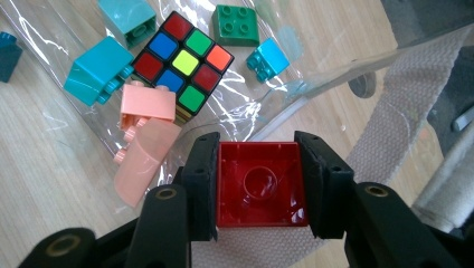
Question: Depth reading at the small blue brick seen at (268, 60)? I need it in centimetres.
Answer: 22.6

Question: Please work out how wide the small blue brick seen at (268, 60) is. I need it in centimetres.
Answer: 3.2

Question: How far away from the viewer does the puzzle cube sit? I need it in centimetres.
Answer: 17.2

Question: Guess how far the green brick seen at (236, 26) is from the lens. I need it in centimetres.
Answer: 23.0

